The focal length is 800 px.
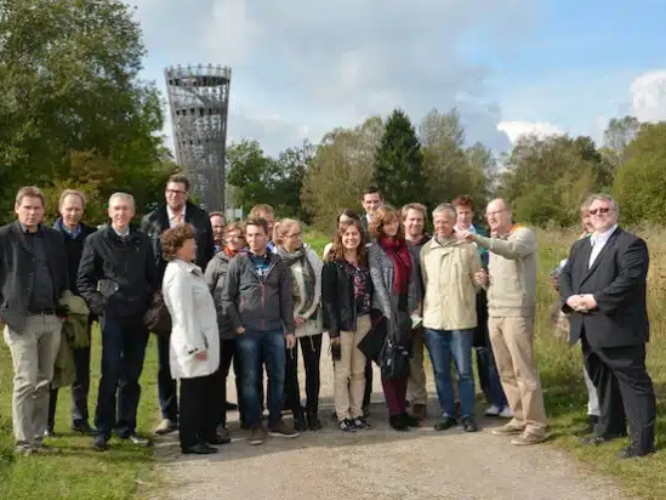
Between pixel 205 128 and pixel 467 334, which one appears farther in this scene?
pixel 205 128

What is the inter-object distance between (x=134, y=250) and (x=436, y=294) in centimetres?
250

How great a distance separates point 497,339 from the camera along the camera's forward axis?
21.1 ft

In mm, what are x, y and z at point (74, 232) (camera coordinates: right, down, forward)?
(-2147, -146, 6584)

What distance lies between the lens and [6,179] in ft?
123

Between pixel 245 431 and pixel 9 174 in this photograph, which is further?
pixel 9 174

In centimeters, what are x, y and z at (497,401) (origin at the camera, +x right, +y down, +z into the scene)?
(147, 135, 713)

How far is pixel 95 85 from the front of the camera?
38.1 meters

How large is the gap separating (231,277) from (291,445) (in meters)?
1.43

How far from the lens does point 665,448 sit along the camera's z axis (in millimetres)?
5683

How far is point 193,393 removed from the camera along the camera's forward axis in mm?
6045

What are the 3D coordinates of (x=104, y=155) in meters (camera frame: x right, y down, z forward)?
(-11.98, -4.94, 41.64)

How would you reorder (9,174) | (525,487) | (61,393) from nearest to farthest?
(525,487) → (61,393) → (9,174)

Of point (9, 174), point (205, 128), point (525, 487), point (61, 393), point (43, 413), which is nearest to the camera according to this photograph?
point (525, 487)

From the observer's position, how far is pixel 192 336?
5.92 metres

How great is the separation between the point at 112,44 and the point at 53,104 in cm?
407

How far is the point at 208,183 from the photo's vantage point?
55.3 meters

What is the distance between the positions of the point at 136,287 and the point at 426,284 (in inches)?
95.6

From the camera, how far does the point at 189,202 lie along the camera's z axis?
719cm

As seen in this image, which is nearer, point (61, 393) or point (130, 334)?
point (130, 334)

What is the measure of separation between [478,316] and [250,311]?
211cm

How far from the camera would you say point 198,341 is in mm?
5948

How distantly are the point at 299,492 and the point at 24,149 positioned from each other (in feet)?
113
